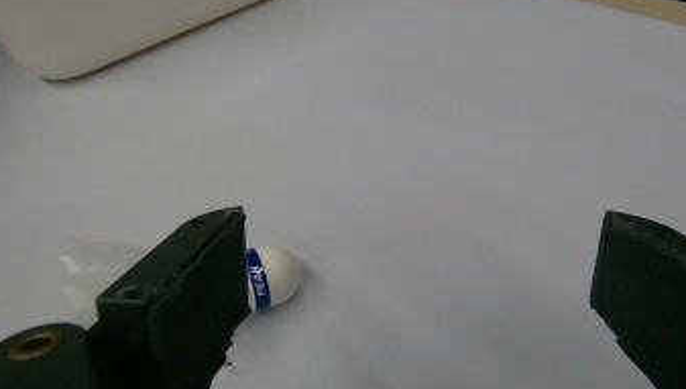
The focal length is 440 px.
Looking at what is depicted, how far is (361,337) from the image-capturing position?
6.82 inches

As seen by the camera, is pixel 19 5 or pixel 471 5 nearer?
pixel 19 5

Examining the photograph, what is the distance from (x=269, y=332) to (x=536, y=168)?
0.152 meters

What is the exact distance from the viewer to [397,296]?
0.183 metres

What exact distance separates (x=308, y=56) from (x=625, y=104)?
0.216 metres

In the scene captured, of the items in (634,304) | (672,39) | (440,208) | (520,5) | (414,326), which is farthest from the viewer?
(520,5)

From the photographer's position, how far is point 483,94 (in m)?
0.270

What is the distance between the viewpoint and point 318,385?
0.535ft

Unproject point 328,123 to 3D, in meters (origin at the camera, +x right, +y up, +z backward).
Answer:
(-0.008, 0.043, -0.272)

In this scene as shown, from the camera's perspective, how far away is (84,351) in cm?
6.1

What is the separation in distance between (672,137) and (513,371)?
6.34 inches

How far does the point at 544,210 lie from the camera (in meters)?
0.201

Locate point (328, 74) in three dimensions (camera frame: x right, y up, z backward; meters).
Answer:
(-0.009, 0.084, -0.312)

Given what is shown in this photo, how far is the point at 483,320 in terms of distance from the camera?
170 millimetres

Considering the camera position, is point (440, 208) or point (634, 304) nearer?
point (634, 304)

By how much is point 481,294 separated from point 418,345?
0.112ft

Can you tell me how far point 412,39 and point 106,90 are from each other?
0.750 ft

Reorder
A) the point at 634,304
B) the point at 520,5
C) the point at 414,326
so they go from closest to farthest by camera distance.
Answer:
the point at 634,304
the point at 414,326
the point at 520,5

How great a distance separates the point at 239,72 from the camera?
330 mm

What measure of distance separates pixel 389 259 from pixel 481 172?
7.1cm

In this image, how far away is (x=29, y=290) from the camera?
0.217 meters

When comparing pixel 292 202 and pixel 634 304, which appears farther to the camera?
pixel 292 202

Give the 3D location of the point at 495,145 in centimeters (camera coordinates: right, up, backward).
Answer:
(8.4, 2.7, -23.7)
